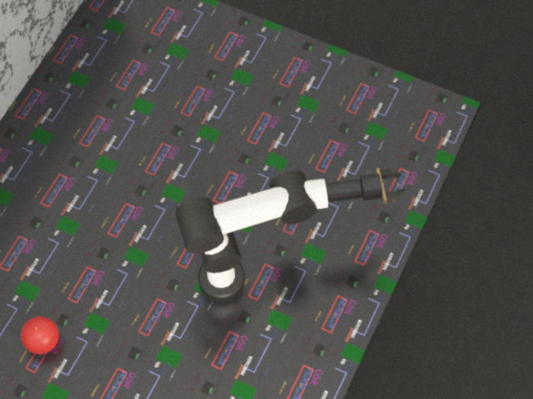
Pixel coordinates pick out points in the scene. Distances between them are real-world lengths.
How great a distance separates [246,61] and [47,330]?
2.832 ft

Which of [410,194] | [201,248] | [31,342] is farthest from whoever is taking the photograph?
[410,194]

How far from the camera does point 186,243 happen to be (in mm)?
2250

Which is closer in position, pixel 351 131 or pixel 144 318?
pixel 144 318

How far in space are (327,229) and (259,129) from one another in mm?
316

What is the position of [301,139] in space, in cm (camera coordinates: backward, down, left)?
(-273.5, -14.7, -8.4)

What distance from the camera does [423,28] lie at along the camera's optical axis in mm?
3620

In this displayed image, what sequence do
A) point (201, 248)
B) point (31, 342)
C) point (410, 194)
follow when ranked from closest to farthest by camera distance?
point (201, 248), point (31, 342), point (410, 194)

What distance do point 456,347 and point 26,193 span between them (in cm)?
126.1

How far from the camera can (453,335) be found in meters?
3.136

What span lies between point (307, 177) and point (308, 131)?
127 millimetres

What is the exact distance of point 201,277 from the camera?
2531 mm

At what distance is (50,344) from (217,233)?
1.605ft

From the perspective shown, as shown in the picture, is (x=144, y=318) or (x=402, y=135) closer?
(x=144, y=318)

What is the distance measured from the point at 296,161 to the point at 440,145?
1.163 feet

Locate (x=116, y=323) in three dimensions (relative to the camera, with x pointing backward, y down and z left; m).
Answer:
(-2.518, 0.279, 0.337)

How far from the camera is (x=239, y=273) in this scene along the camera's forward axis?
2.535m

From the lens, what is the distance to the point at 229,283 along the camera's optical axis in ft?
8.244

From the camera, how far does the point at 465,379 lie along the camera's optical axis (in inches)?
121.14

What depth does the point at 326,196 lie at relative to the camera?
2368 millimetres

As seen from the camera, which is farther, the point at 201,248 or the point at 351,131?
the point at 351,131

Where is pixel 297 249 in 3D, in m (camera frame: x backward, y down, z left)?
(-2.599, 0.116, -0.072)

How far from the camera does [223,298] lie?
8.267 ft
